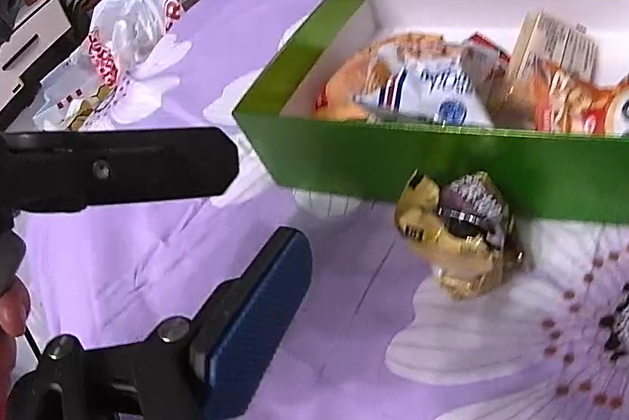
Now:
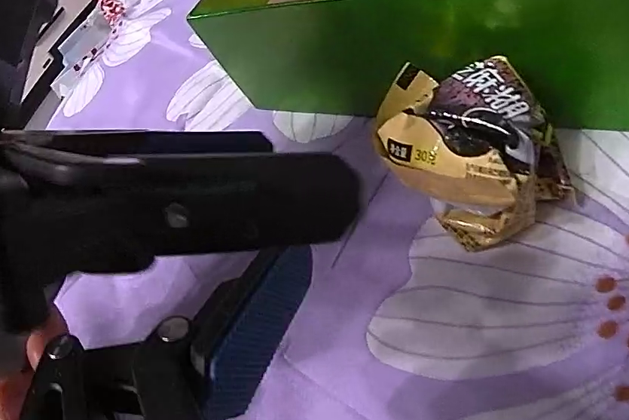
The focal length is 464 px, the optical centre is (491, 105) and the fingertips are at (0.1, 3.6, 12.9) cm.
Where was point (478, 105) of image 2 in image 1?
[470, 209]
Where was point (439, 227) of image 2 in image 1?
[436, 284]
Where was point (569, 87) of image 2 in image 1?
[526, 191]
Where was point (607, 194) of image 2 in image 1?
[549, 264]
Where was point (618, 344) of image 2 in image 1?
[557, 361]
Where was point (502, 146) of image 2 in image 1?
[484, 234]
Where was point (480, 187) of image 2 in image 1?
[468, 259]
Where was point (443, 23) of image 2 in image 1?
[440, 143]
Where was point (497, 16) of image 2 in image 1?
[480, 146]
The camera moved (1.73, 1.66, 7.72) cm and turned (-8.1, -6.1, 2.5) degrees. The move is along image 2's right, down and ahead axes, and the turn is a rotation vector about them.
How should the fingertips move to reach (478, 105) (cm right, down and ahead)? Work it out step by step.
Same point in image 1: (470, 209)
Lens distortion: small
With the camera's turn undone = (470, 209) rotated by (8.1, 6.1, -2.5) degrees = (522, 142)
Parallax in x = 522 - 478 = 44 px
Pixels from centre = 522 - 491 = 31 px
Depth = (focal length * move right - pixels from centre * move ahead) / parallax = (464 * 1.73 - 31 * 7.72) / 44 = (802.72 - 239.32) / 44 = 563.4 / 44 = 12.8 cm
Right of the camera = (x - centre x) * depth / focal length = (478 - 491) * 12.8 / 464 = -0.4 cm
Down from the camera = (y - centre y) * depth / focal length = (105 - 105) * 12.8 / 464 = 0.0 cm
From the fingertips = (right, down, depth) - fingertips = (-0.4, 0.0, 12.8) - (0.1, 3.6, 12.9) = (-0.5, -3.6, -0.1) cm
Between the fingers? no
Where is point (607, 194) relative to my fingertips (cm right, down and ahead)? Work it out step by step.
Same point in image 1: (549, 264)
Lens distortion: small
With the camera's turn undone = (549, 264) rotated by (8.1, 6.1, -2.5) degrees = (602, 192)
Parallax in x = 602 - 607 = -5 px, too small to triangulate
Estimated depth ~ 16.0 cm
Right of the camera ~ 4.1 cm
Down from the camera ~ 3.2 cm
From the fingertips = (right, down, depth) - fingertips = (4.1, 3.2, 16.0) - (0.1, 3.6, 12.9) = (4.0, -0.4, 3.1) cm
Between the fingers? no
